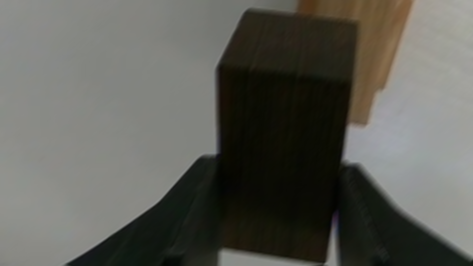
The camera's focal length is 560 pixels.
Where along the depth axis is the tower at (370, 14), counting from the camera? 20.7 centimeters
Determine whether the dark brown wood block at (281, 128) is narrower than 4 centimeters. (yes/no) Yes
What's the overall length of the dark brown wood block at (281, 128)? 6.4 centimeters
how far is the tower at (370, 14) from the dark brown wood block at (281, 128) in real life 9.4 centimeters
